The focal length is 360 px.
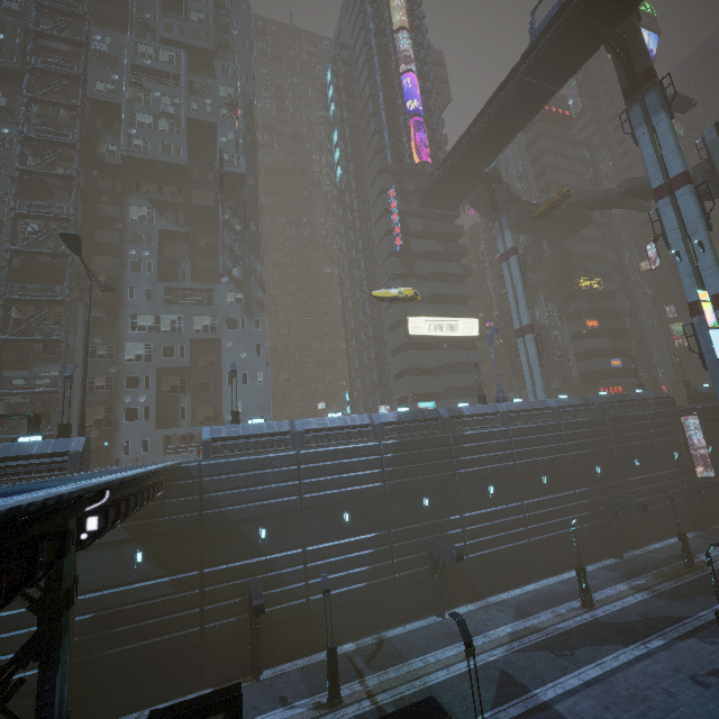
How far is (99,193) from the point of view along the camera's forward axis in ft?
121

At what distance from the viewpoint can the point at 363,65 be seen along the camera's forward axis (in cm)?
5212

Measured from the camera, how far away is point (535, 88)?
106 ft

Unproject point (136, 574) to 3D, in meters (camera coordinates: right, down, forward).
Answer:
(-12.20, 11.77, 19.67)

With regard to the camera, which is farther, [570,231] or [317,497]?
[570,231]

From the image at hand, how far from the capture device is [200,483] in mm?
21922

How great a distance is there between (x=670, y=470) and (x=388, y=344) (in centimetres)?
3226

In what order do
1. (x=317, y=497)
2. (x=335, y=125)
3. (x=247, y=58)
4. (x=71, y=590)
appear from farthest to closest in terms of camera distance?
(x=335, y=125) → (x=247, y=58) → (x=317, y=497) → (x=71, y=590)

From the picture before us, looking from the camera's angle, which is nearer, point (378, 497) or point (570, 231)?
point (378, 497)

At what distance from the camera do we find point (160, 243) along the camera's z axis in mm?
39250

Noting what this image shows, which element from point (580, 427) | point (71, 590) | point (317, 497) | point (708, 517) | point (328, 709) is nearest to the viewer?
point (71, 590)

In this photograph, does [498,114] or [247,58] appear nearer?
[498,114]

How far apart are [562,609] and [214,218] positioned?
48.6 m

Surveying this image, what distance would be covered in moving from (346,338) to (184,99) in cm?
3390

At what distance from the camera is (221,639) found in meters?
20.3

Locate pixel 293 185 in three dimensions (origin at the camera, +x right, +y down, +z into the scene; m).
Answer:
(-13.29, -35.09, 72.69)

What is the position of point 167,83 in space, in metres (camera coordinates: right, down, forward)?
(-20.85, -30.02, 39.12)

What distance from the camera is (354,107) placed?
55.2m

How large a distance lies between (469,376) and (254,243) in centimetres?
3020

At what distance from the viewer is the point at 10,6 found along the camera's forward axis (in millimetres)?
37750

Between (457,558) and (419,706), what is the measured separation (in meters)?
11.5

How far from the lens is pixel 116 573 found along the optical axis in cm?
1939

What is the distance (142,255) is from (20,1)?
31.3m
